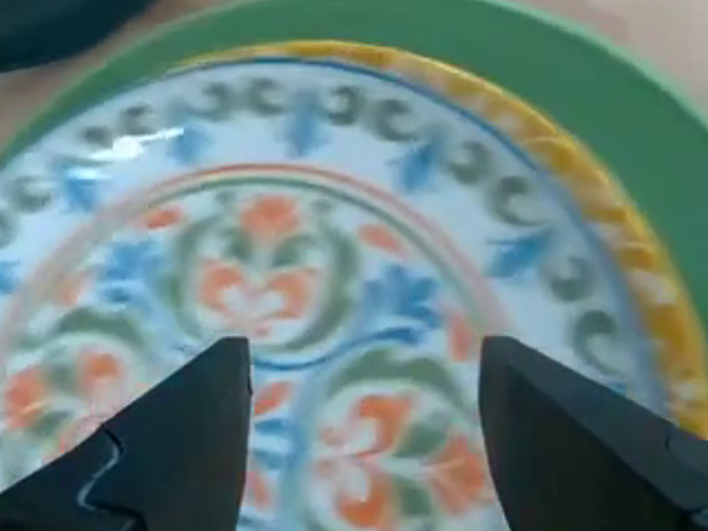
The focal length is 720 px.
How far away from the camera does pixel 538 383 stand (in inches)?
3.47

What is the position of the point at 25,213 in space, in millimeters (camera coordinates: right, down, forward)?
(-96, -15, 206)

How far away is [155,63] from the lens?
214 millimetres

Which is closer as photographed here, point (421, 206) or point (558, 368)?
point (558, 368)

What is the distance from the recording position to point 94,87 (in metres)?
0.21

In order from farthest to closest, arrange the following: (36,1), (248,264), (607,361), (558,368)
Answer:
(36,1), (248,264), (607,361), (558,368)

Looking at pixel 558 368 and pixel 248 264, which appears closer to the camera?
pixel 558 368

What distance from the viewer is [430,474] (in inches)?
6.84

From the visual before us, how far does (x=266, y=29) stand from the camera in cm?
21.2

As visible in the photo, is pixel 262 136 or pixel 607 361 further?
pixel 262 136

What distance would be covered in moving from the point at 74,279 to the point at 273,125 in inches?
2.83

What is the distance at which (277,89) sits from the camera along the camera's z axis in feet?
0.67

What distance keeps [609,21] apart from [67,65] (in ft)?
0.65

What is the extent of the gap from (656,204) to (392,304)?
2.67 inches

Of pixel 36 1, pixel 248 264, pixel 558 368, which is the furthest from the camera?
pixel 36 1

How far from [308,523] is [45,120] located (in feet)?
0.46

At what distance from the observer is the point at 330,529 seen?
0.573ft

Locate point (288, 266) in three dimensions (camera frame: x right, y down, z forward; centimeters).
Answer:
(-1.8, 0.0, 19.6)

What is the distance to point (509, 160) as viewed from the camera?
0.607 ft

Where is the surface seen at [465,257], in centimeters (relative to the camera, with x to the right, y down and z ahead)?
(2.9, -0.2, 18.7)

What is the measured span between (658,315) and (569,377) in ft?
0.28

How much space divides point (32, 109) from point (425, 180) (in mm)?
165

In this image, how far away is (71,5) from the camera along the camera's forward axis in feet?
0.83
